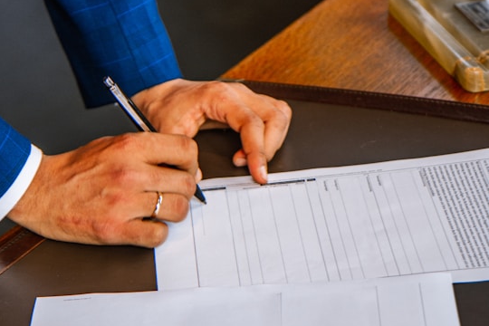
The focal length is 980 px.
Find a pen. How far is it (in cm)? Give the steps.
Location: (139, 118)
Edge pixels: (105, 78), (206, 203)
Size in the image = √((206 − 105)² + (203 − 78)²) = 161 px
Physical size ≈ 12.2 cm
Distance = focal length × physical size ÷ size in the image = 980 × 12.2 ÷ 161 = 74.3 cm
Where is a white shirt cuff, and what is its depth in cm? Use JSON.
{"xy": [9, 195], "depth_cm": 74.6}
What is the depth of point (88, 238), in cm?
71.5
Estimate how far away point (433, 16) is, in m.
0.862
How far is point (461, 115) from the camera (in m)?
0.769
